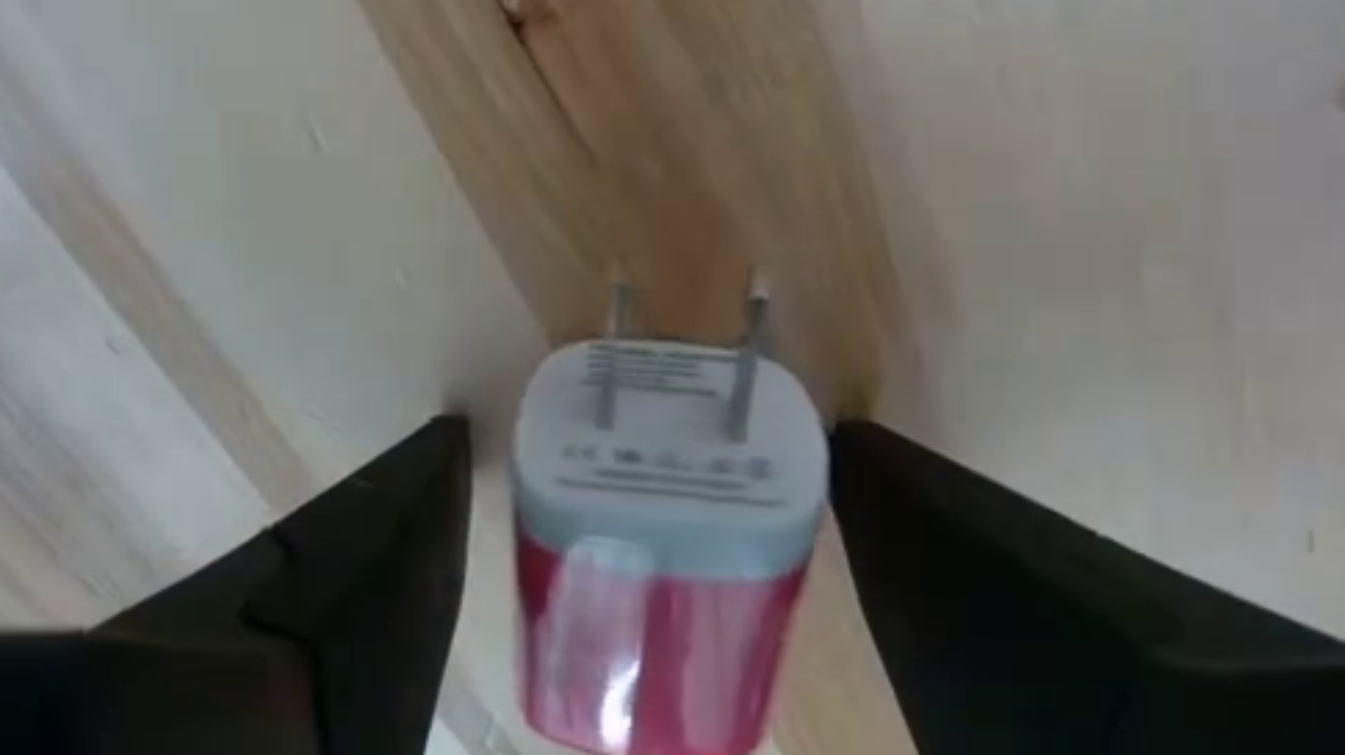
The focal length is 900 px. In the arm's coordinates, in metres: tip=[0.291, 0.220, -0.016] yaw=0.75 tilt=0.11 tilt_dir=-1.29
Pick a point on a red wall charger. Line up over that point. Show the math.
Red wall charger: at (671, 562)
Going straight down, the gripper lands at: (655, 453)
Offset right in the picture ≈ 0.000 m
Offset up in the picture ≈ 0.008 m (measured in the arm's xy plane; from this camera angle, the point appears below the landing spot)
Picture right, in the arm's axes = (cos(yaw), sin(yaw)) = (cos(0.75), sin(0.75)) = (0.732, 0.682)
Picture up, in the arm's axes = (-sin(yaw), cos(yaw)) = (-0.682, 0.732)
Move = offset right * picture right + offset up * picture up = 0.000 * (0.732, 0.682) + 0.008 * (-0.682, 0.732) = (-0.005, 0.006) m
New position = tip + move = (0.291, 0.220) + (-0.005, 0.006) = (0.286, 0.226) m
Length of the move = sqrt((-0.005)^2 + 0.006^2) = 0.008 m
Lined up before moving (within 0.02 m)? 0.008 < 0.02, so yes
